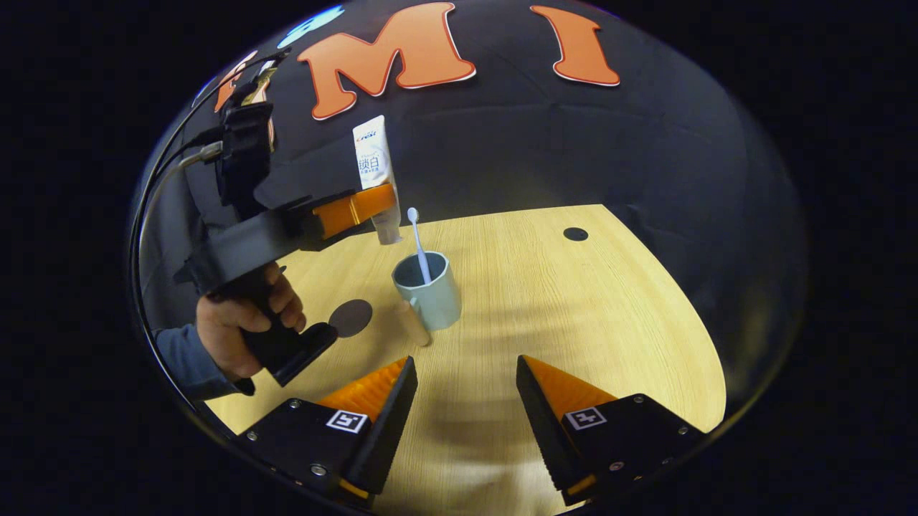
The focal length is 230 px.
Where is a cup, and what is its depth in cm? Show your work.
Position in the image: (434, 302)
Endpoints: (404, 298), (454, 283)
Size in the image = sqrt((454 - 404)^2 + (298 - 283)^2) = 52 px
Real size: about 6.3 cm
Depth = focal length * real size / size in the image = 230 * 6.3 / 52 = 27.9 cm
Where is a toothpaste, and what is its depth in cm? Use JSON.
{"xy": [371, 144], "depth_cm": 19.0}
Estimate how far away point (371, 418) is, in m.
0.07
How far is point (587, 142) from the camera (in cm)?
35.0
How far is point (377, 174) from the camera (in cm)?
20.6
